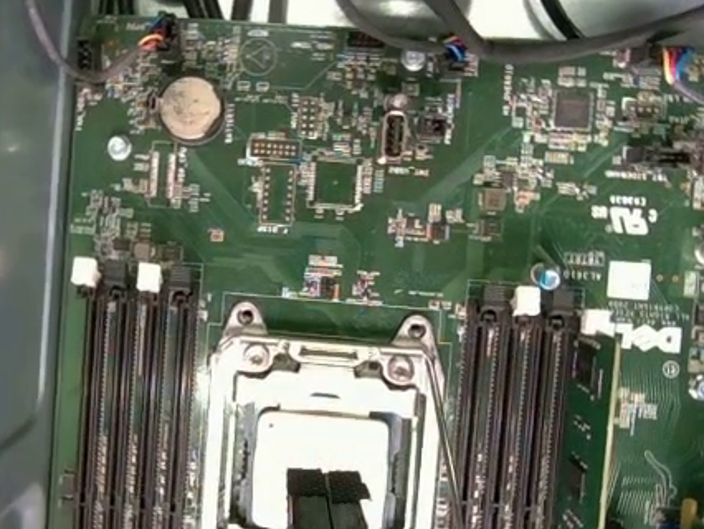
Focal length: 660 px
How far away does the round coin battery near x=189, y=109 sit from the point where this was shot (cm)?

About 21.0 cm.

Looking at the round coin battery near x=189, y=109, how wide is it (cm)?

About 2.0 cm.

